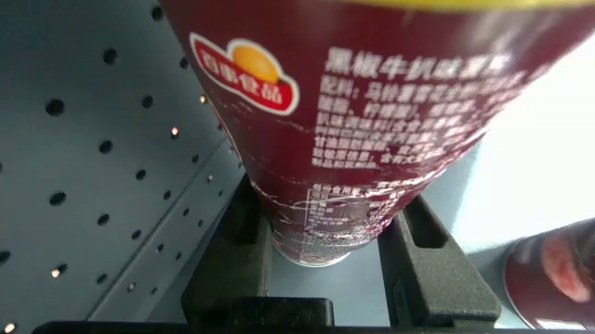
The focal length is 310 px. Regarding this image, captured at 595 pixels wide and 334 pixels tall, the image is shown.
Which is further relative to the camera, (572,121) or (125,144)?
(572,121)

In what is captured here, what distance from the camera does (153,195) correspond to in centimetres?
15.4

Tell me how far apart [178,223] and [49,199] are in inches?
3.15

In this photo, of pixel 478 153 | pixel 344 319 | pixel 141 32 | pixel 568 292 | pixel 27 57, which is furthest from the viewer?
pixel 478 153

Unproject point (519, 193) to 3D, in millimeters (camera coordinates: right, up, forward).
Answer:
(163, -17, 221)

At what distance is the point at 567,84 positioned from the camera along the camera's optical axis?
27.1 centimetres

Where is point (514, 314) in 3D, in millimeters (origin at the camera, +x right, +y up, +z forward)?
(131, -86, 181)

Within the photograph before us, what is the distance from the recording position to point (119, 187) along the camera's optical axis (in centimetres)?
13.2

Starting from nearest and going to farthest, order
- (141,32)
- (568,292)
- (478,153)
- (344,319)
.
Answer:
(141,32), (568,292), (344,319), (478,153)

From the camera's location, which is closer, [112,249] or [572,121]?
[112,249]

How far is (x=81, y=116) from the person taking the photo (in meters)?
0.105

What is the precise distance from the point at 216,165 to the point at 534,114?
264 mm

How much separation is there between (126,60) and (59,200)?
0.058 meters

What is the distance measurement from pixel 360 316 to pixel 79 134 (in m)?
0.174

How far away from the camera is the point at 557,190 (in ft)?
0.726

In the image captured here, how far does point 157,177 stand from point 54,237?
0.048 m

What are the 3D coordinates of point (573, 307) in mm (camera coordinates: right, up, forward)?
(128, -64, 141)

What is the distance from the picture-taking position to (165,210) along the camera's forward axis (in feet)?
0.547

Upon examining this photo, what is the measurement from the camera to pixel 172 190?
0.165 m

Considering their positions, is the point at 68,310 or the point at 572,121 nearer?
the point at 68,310

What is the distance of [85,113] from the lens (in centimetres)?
10.6

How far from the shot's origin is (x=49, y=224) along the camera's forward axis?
0.364 feet

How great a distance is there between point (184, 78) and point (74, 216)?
7.4cm
